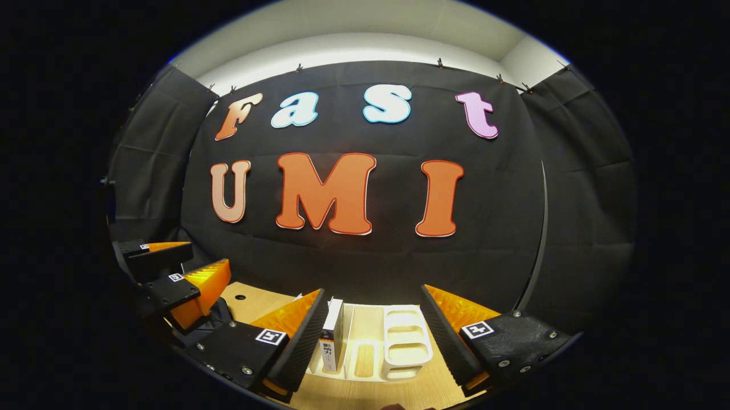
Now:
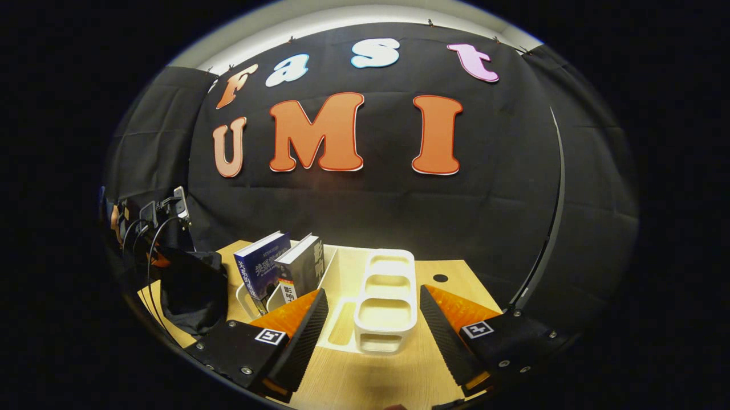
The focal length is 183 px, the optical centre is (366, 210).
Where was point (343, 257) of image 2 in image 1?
[359, 313]
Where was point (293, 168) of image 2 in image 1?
[301, 227]
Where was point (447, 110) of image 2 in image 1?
[450, 175]
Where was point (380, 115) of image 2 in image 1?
[390, 180]
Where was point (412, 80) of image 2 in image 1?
[421, 140]
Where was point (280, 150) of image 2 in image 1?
[288, 206]
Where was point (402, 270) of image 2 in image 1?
[414, 320]
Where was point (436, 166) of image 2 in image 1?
[436, 229]
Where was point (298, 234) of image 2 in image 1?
[304, 287]
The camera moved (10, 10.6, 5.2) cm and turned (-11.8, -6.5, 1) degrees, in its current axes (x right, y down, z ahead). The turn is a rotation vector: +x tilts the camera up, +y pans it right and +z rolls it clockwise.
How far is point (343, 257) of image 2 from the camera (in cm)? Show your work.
Same point in image 1: (359, 313)
Lens distortion: too large to triangulate
Estimated depth ≈ 44.3 cm
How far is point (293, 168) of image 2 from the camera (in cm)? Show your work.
Same point in image 1: (301, 227)
Lens distortion: too large to triangulate
Estimated depth ≈ 61.6 cm
